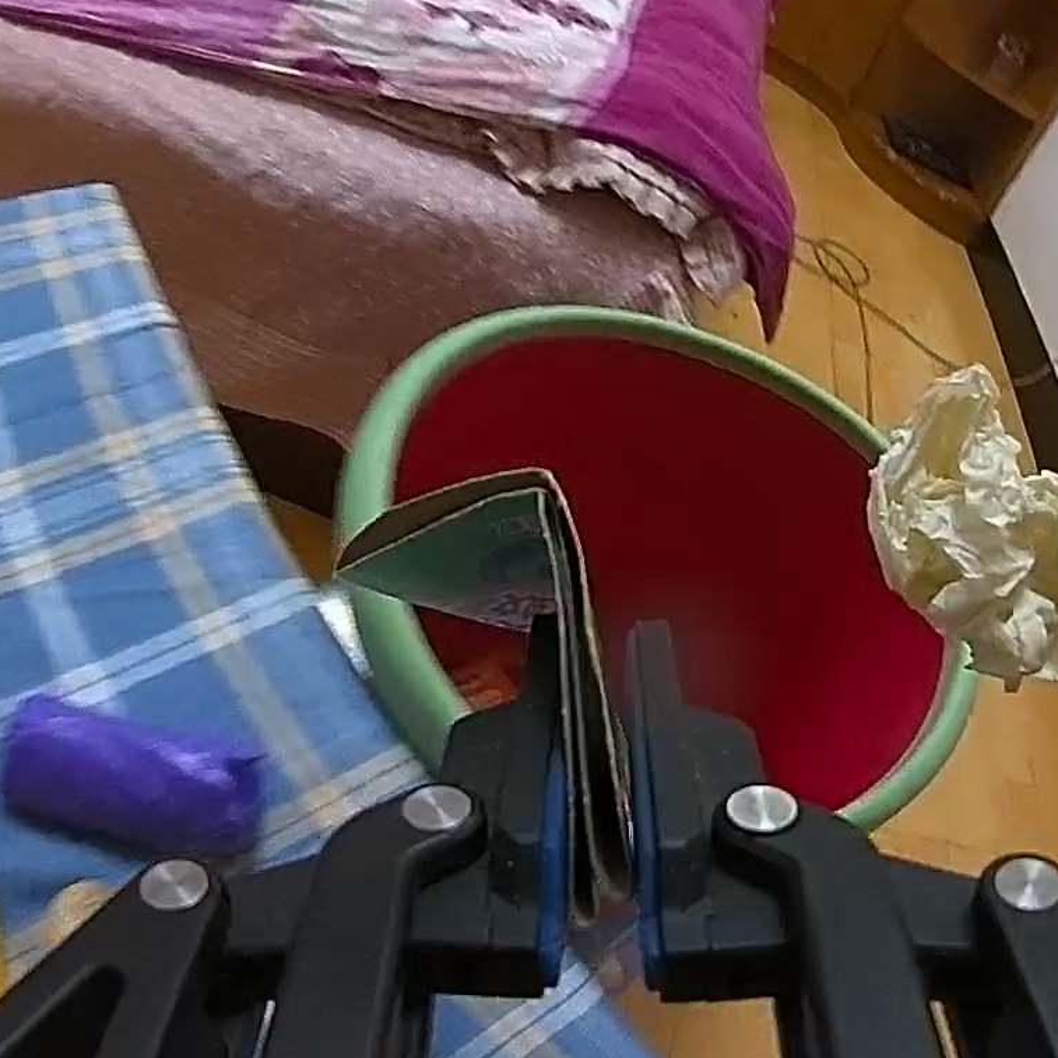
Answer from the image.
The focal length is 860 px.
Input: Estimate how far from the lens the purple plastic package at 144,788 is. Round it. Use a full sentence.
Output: The purple plastic package at 144,788 sits 18 centimetres from the camera.
